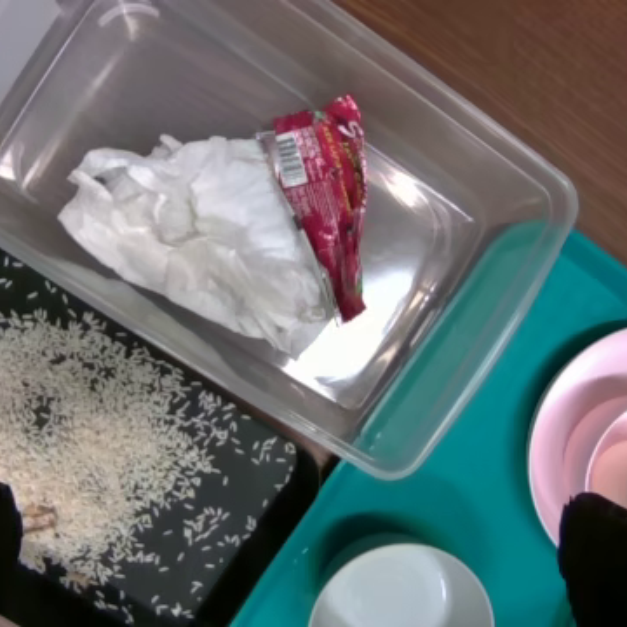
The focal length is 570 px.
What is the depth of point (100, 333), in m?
0.371
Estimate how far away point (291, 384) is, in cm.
38.6
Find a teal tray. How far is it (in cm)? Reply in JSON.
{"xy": [458, 505], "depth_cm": 40.2}
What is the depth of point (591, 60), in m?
0.400
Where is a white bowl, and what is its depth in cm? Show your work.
Pixel: (404, 586)
Endpoints: (326, 585), (481, 585)
Span in the image = 481 - 326 = 155 px
Physical span ≈ 10.4 cm
Depth = focal length * physical span / span in the image = 570 * 10.4 / 155 = 38.2 cm
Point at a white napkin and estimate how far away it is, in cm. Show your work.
Pixel: (176, 215)
Endpoints: (84, 159), (317, 270)
Span in the image = sqrt((317 - 84)^2 + (270 - 159)^2) = 258 px
Physical span ≈ 15.1 cm
Depth = focal length * physical span / span in the image = 570 * 15.1 / 258 = 33.4 cm
